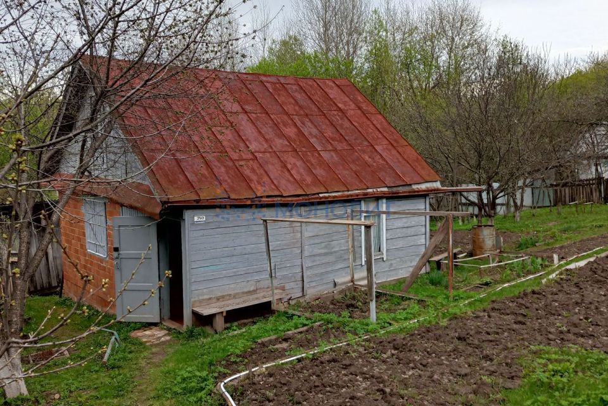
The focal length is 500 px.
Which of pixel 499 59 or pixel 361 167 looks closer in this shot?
pixel 361 167

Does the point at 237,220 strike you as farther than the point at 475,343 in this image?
Yes

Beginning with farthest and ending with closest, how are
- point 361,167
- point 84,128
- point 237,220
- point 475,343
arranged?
point 361,167 > point 237,220 > point 475,343 > point 84,128

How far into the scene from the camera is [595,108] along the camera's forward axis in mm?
20953

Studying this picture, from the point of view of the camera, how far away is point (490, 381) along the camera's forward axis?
533cm

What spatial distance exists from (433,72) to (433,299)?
19131mm

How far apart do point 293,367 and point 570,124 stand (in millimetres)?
19846

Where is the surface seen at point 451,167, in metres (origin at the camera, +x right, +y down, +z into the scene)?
(5.18, -1.25, 17.45)

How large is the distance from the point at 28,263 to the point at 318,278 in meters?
5.31

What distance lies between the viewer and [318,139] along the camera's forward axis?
11609mm

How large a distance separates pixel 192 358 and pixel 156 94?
4.01 m

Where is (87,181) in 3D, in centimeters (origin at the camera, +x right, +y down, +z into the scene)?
(-184, -19, 425)

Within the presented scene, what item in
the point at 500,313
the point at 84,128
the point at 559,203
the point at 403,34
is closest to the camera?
the point at 84,128

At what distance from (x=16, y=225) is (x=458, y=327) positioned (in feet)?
19.1

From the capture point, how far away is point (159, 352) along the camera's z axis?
8008 mm

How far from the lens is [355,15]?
29.2 meters

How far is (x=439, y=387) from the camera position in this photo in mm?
5309

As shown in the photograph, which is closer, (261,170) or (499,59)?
(261,170)

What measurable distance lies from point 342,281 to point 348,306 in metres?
1.38

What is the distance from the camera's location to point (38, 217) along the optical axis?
13.3m

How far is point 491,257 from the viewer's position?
41.5 ft

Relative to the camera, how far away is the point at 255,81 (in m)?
12.5

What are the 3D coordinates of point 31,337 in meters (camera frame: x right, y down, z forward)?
(-1.67, 0.82, 3.05)
